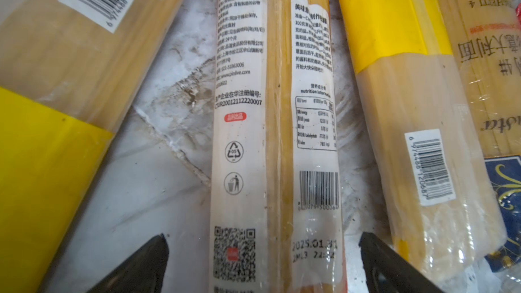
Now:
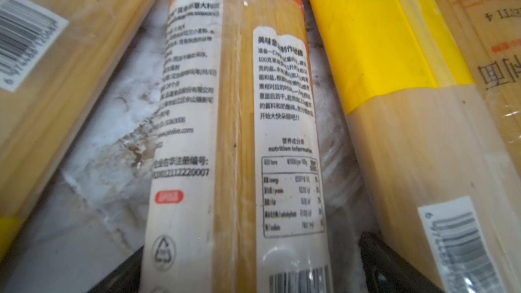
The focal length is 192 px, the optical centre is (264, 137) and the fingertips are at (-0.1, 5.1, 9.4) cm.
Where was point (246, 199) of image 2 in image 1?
[285, 123]
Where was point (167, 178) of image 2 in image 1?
[233, 105]
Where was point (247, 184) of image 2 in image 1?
[286, 113]
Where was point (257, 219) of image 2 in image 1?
[293, 136]
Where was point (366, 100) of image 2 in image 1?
[375, 60]
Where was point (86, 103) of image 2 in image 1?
[155, 50]
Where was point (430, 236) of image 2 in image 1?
[410, 151]
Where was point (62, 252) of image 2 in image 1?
[140, 163]
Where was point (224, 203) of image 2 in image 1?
[272, 124]
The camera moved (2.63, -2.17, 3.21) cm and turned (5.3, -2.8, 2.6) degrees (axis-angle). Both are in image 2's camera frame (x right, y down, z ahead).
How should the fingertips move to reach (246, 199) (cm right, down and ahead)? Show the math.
In image 1: (285, 123)
Lens distortion: small, but non-square pixels can throw off triangulation
Depth by eye ~ 7.8 cm
Right of the camera ~ -0.7 cm
Down from the camera ~ 2.3 cm
From the fingertips = (right, down, depth) - fingertips = (-0.7, 2.3, 7.8) - (-0.1, 5.1, 9.4) = (-0.6, -2.8, -1.6) cm
Is that point where the fingertips would close? no
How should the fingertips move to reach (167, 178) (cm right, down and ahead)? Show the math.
In image 1: (233, 105)
Lens distortion: small
With the camera's turn undone = (233, 105) rotated by (-5.3, 2.8, -2.6) degrees = (242, 124)
Shift in x = 242 - 167 = 75 px
Pixels from centre = 242 - 264 = -22 px
Depth = (focal length * move right - pixels from centre * move ahead) / shift = (192 * 2.63 - (-22) * 3.21) / 75 = (504.96 - (-70.62)) / 75 = 575.58 / 75 = 7.7 cm
Right of the camera = (x - centre x) * depth / focal length = (167 - 264) * 7.7 / 192 = -3.9 cm
Down from the camera = (y - centre y) * depth / focal length = (178 - 137) * 7.7 / 192 = 1.6 cm
From the fingertips = (right, down, depth) - fingertips = (-3.9, 1.6, 7.7) - (-0.1, 5.1, 9.4) = (-3.8, -3.5, -1.7) cm
Is that point where the fingertips would close? no
